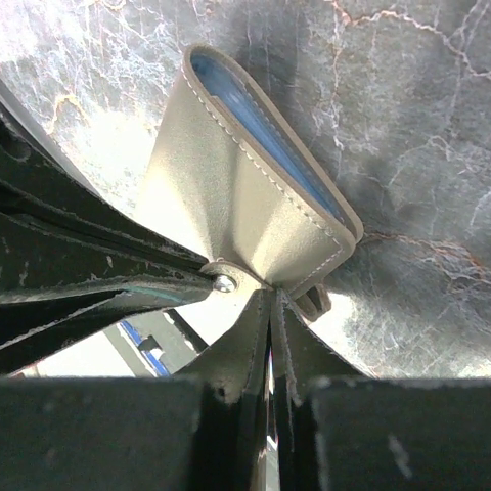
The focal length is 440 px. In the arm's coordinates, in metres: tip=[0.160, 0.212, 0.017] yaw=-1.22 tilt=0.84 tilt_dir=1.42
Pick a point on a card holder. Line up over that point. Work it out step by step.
Card holder: pixel (239, 194)
Going straight down, the gripper lands at: (298, 281)
Offset right in the image ≈ -0.008 m
Offset up in the image ≈ 0.037 m
Image right, in the arm's axes = (cos(yaw), sin(yaw)) = (cos(-1.22), sin(-1.22)) = (0.344, -0.939)
Image up, in the arm's axes = (-sin(yaw), cos(yaw)) = (0.939, 0.344)
Move = offset right · image right + offset up · image up = -0.008 · (0.344, -0.939) + 0.037 · (0.939, 0.344) = (0.032, 0.020) m
Goal = tip + move = (0.160, 0.212) + (0.032, 0.020) = (0.192, 0.232) m
Distance to move = √(0.032² + 0.020²) = 0.038 m
Already lined up (within 0.02 m)? 0.038 ≥ 0.02, so no
